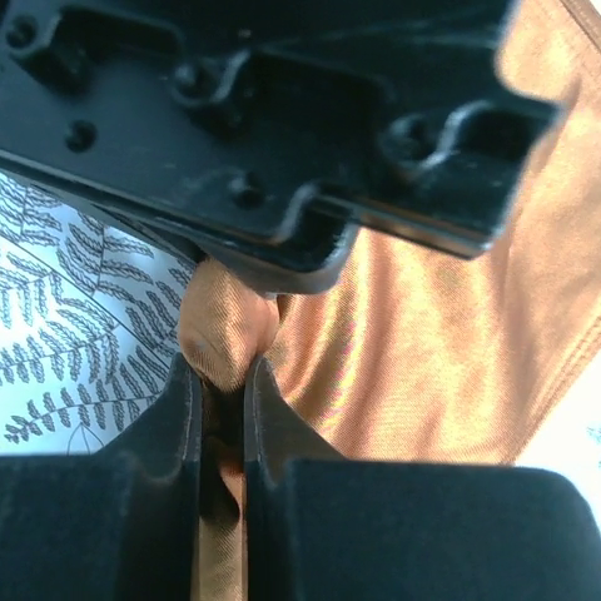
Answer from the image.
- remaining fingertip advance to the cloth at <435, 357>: 18 millimeters.
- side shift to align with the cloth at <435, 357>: Right by 74 millimeters.
